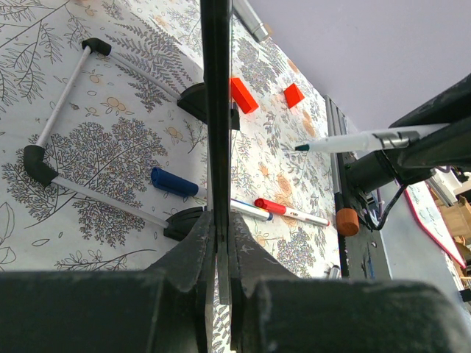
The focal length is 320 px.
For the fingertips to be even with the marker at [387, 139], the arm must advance 33mm.
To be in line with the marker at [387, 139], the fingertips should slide 81mm right.
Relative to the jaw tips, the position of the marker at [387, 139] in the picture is higher.
